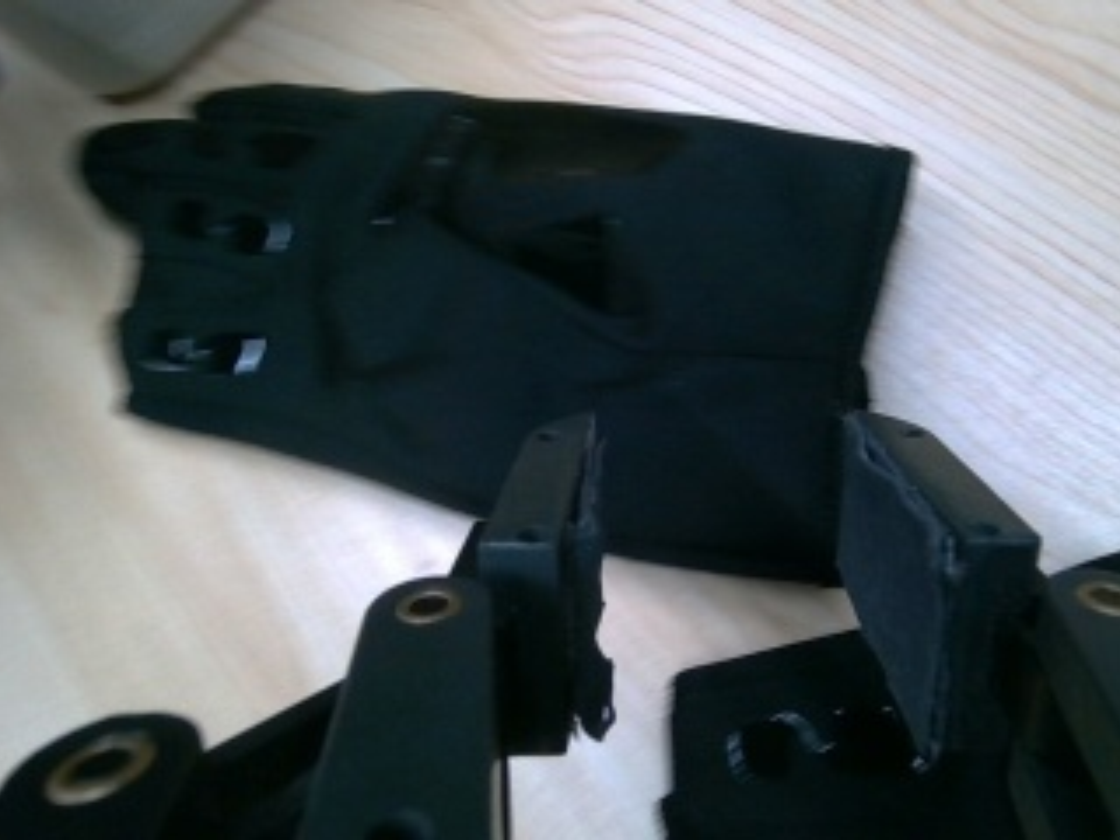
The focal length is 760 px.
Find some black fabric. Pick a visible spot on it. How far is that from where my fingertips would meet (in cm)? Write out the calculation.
Where the fingertips would meet: at (716, 478), depth ≈ 11.2 cm
Black fabric: at (449, 271), depth ≈ 16.4 cm
Ahead = object depth - fingertip depth = 16.4 - 11.2 = 5.2 cm
Right of the fingertips ≈ -5.3 cm
Down from the fingertips ≈ -4.1 cm
Distance = √(ahead² + right² + down²) = √(5.2² + (-5.3)² + (-4.1)²) = 8.5 cm
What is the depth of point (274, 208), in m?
0.182
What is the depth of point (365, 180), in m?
0.180
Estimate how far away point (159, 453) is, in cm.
18.3
